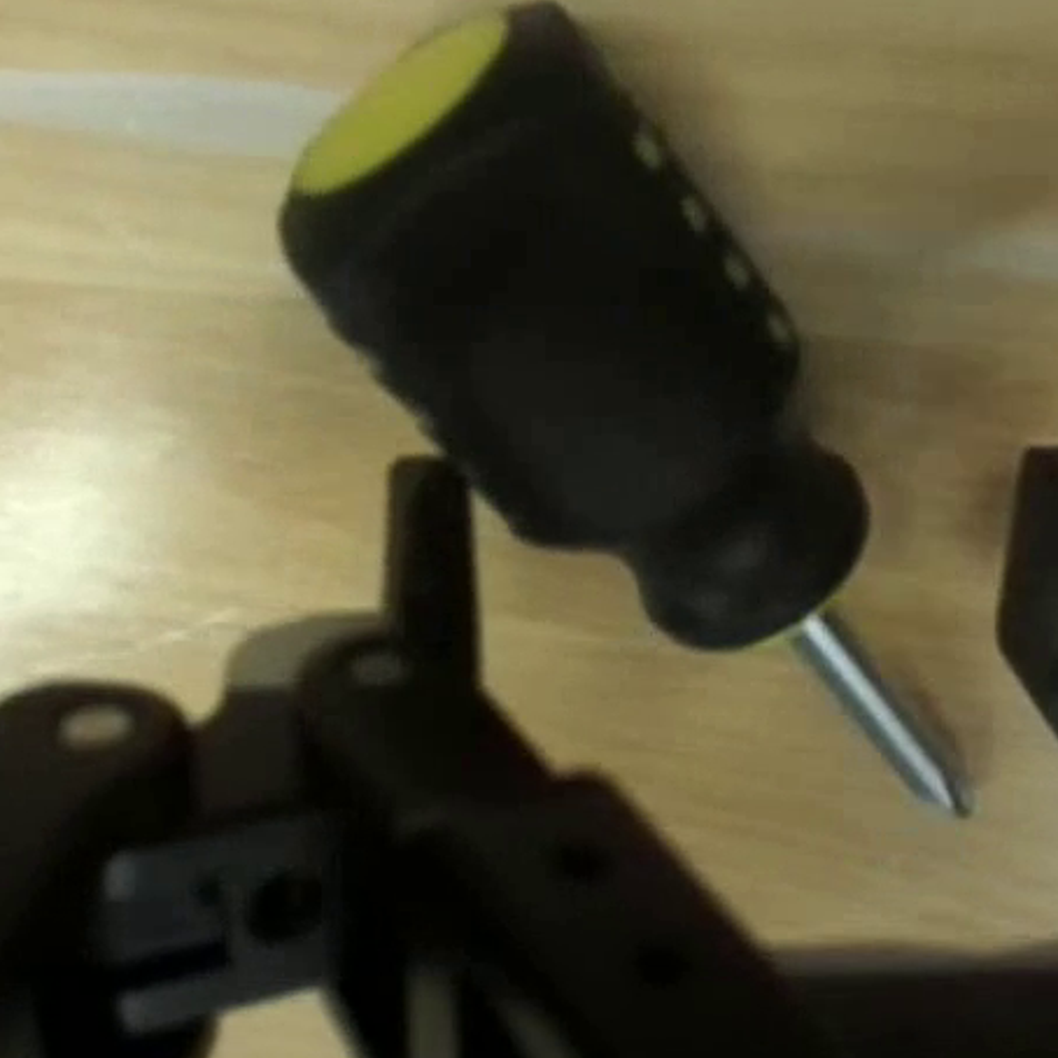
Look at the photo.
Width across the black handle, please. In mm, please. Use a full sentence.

The real-world width of the black handle is close to 33 mm.

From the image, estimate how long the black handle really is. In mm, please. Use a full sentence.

Tip to tip, the black handle measures about 66 mm.

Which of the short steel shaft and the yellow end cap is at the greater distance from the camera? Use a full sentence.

Depth comparison of the short steel shaft and the yellow end cap: the farther is the short steel shaft.

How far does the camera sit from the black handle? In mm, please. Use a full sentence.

The black handle is at a depth of 154 mm.

